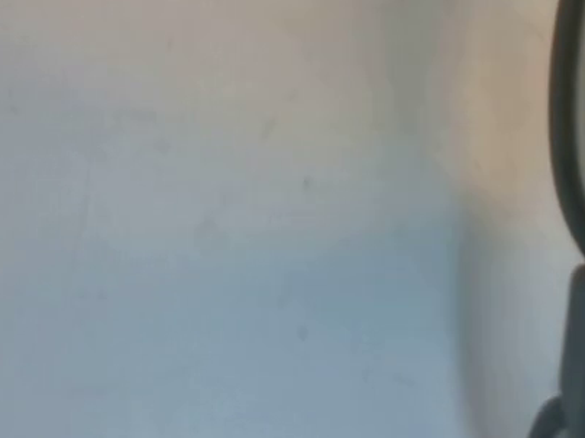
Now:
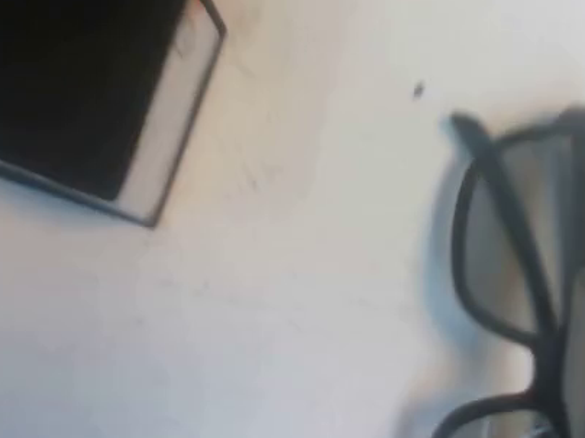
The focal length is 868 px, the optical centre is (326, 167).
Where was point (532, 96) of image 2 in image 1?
out of view
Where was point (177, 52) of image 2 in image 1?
out of view
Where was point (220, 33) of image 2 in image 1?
out of view
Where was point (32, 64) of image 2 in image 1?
out of view
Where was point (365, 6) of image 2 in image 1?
out of view
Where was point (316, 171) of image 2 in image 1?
out of view
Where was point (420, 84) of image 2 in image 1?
out of view
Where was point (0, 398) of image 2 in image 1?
out of view
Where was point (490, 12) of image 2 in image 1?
out of view
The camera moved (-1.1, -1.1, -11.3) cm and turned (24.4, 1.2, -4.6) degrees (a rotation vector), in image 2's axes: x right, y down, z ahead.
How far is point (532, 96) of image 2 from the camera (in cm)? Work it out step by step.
Match in image 1: out of view, so can't triangulate
Depth ≈ 28.0 cm
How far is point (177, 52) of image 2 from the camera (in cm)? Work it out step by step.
Match in image 1: out of view, so can't triangulate
Depth ≈ 25.7 cm
